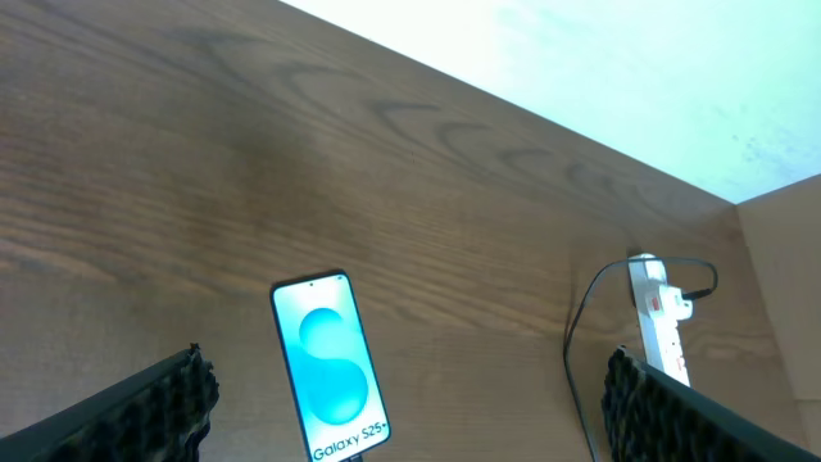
Homework: in the wrist camera image, how far above or below the gripper axis is the phone?
8.3 inches down
Robot, how far forward along the gripper's pointing direction is the phone from your fingertips?
7.8 inches
In which lateral direction, left or right, does the phone sit relative to the gripper?
left
